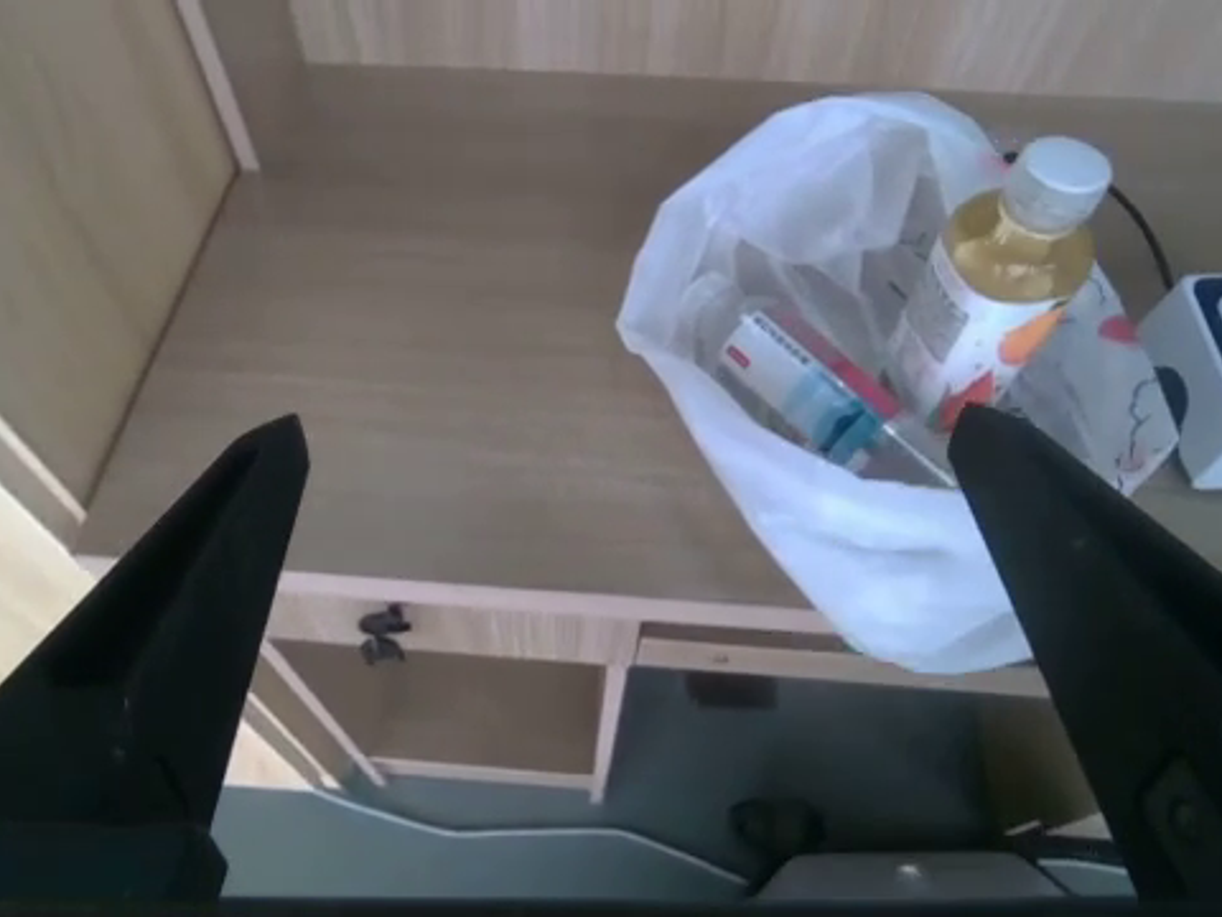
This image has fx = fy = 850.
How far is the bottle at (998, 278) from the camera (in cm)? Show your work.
Physical size ≈ 6.8 cm
Edge pixels: (939, 238), (1057, 318)
Size in pixels = √((1057 - 939)² + (318 - 238)²) = 143 px
Depth = focal length · physical size / size in pixels = 850 · 6.8 / 143 = 40.4 cm
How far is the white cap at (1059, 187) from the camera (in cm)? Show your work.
Physical size ≈ 3.7 cm
Edge pixels: (1017, 166), (1095, 205)
Size in pixels = √((1095 - 1017)² + (205 - 166)²) = 87 px
Depth = focal length · physical size / size in pixels = 850 · 3.7 / 87 = 36.1 cm
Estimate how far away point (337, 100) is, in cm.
68.6
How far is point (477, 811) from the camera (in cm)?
107.1
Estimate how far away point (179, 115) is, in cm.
55.2
